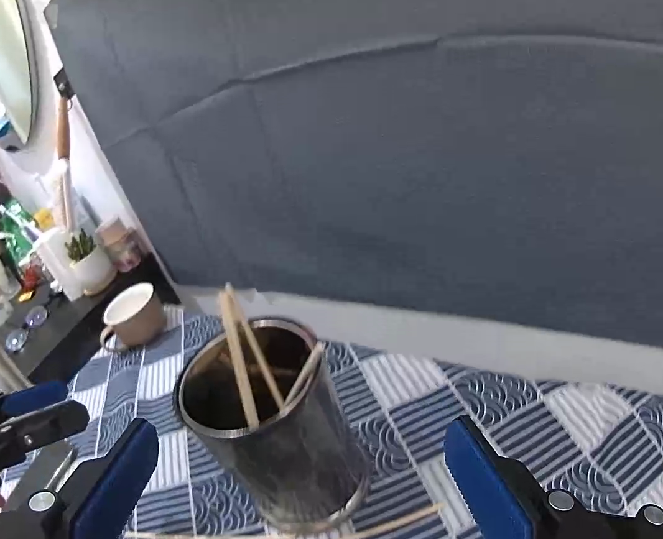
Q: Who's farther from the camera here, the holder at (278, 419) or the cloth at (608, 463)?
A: the cloth
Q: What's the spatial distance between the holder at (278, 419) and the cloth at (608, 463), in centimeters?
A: It comes to 30.1 cm.
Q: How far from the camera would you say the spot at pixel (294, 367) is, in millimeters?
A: It's about 271 mm away.
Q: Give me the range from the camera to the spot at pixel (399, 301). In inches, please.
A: The camera is 18.5 in from the spot at pixel (399, 301).
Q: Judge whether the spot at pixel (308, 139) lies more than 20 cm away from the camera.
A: Yes
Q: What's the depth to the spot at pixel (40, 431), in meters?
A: It's about 0.140 m away.
